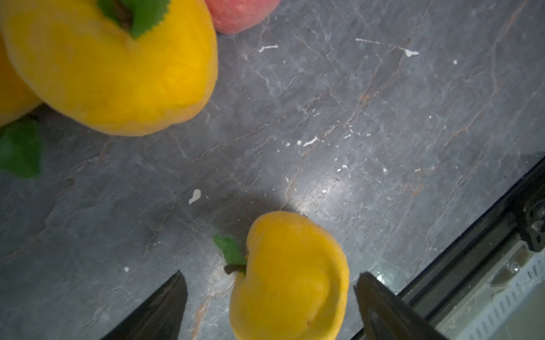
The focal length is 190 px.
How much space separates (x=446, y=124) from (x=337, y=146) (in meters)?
0.125

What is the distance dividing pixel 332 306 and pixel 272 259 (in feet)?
0.119

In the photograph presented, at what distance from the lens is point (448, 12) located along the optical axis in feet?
0.613

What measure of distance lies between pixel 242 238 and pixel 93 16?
136 millimetres

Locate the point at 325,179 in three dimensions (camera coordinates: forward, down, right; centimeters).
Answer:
(16.5, 0.7, 4.5)

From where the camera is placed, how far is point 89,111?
7.3cm

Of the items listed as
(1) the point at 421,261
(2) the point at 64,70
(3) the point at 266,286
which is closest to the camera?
(2) the point at 64,70

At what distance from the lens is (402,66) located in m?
0.178

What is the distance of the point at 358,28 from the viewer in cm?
16.4

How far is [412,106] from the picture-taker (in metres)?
0.184

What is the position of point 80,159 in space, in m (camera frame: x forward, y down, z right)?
(0.121, -0.006, -0.121)

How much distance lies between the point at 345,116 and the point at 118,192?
0.179 m

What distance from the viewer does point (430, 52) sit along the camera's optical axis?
185 millimetres

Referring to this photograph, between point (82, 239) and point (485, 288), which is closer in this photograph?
point (82, 239)

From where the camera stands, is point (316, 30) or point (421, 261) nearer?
point (316, 30)

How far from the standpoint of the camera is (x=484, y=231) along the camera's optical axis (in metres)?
0.219

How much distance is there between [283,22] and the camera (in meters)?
0.148
